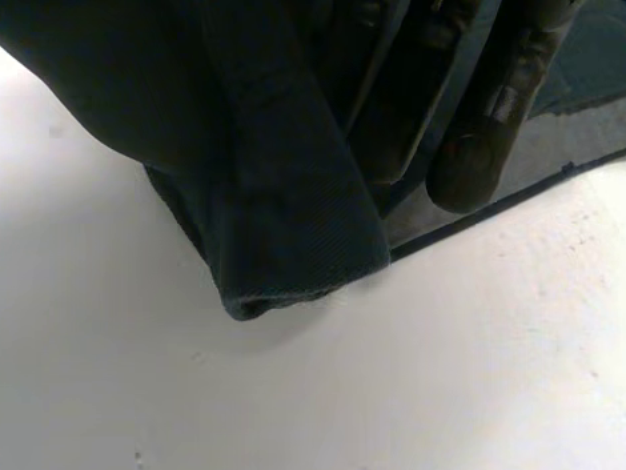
**Question:** From this vantage point, how far off is the spot at x=67, y=345?
**Answer:** Around 110 mm

**Question:** i need the depth for the spot at x=578, y=290
**Answer:** Around 180 mm

**Question:** Camera-wise, the spot at x=148, y=429 or the spot at x=420, y=401, which is closer?
**Answer:** The spot at x=148, y=429

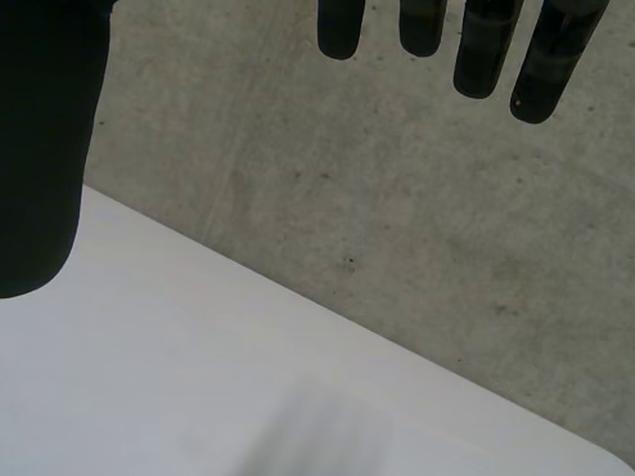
**Question:** From this vantage point, how far off is the spot at x=241, y=268?
**Answer:** Around 719 mm

**Question:** i need the depth for the spot at x=588, y=90
**Answer:** Around 565 mm

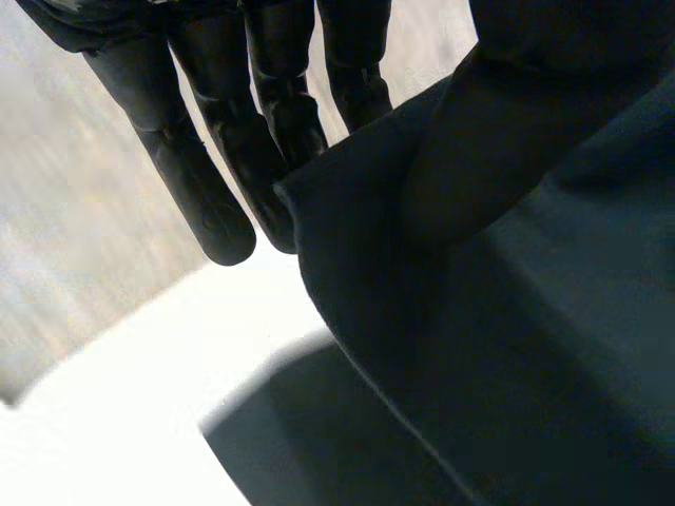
**Question:** From this vantage point, how far off is the spot at x=88, y=116?
**Answer:** Around 486 mm

**Question:** i need the depth for the spot at x=180, y=227
**Answer:** Around 558 mm

